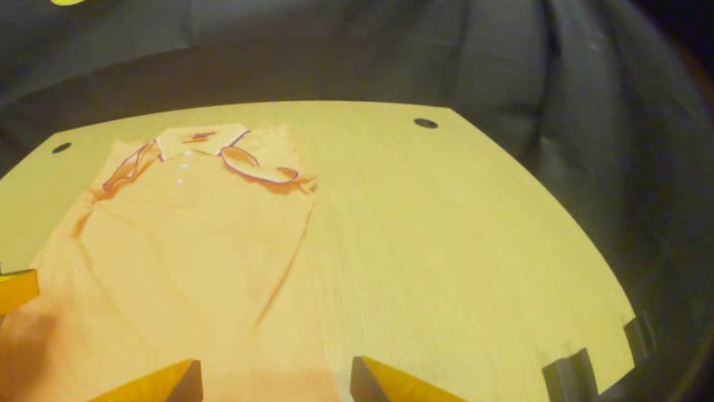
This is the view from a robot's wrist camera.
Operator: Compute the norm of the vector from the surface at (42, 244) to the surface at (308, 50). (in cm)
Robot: approx 67.7 centimetres
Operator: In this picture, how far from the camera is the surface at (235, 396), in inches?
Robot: Its depth is about 6.4 inches.
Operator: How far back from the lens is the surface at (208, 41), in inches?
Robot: It's 21.8 inches away.
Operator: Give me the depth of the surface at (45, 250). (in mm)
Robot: That's 211 millimetres.
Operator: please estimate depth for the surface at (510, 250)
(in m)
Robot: 0.344 metres from the camera.
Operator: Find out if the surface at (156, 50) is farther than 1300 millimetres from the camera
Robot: No.
